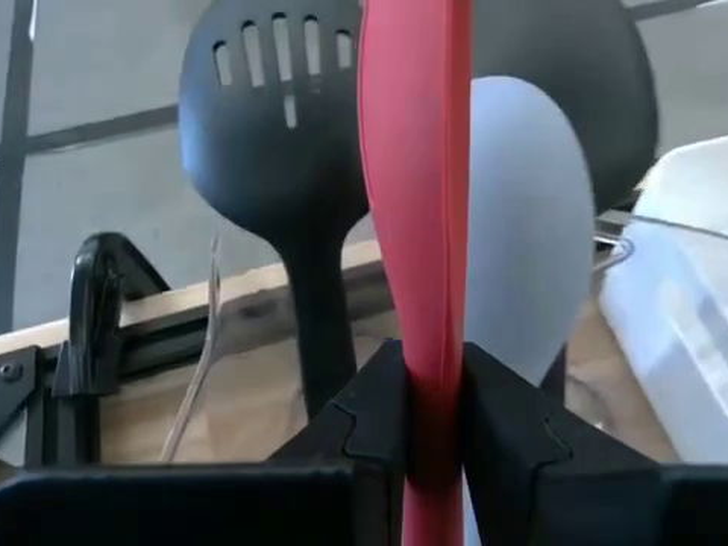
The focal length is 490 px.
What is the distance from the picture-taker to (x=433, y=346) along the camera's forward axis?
0.274 feet

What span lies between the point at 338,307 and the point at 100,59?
1838mm

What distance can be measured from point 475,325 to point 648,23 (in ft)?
6.399

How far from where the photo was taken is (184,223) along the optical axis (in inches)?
51.55

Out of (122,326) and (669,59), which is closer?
(122,326)

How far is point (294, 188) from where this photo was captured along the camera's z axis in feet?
0.480

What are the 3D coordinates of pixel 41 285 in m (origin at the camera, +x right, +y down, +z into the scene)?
(-0.802, 0.032, 1.248)

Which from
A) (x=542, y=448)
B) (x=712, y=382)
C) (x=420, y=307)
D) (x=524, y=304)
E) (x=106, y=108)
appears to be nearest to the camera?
(x=542, y=448)

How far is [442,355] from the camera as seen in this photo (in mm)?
84

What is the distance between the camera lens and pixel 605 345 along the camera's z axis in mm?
231

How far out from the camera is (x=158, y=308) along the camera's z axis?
24.4 cm

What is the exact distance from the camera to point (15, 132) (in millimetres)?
1497

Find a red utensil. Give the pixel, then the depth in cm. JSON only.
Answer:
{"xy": [416, 197], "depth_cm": 7.8}

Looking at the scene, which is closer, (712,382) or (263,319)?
(712,382)

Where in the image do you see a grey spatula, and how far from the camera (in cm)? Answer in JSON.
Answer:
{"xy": [533, 213], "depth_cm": 12.4}

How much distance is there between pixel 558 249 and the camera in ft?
0.402

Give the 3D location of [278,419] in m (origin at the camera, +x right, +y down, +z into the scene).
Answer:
(-0.039, 0.066, 0.224)

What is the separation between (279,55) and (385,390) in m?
0.117

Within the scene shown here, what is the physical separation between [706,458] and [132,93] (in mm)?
1724

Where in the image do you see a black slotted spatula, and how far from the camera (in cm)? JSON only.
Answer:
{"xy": [287, 123], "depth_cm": 14.8}
